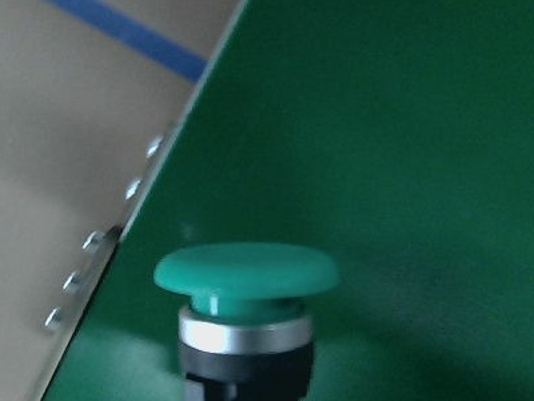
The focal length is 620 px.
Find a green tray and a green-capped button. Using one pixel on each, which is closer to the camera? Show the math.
Green tray: pixel (407, 111), depth ≈ 18.4 cm
Green-capped button: pixel (239, 282), depth ≈ 13.1 cm
Comparison: 13.1 < 18.4
Answer: green-capped button
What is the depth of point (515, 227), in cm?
18.9
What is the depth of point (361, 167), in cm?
18.7
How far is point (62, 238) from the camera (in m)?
0.266
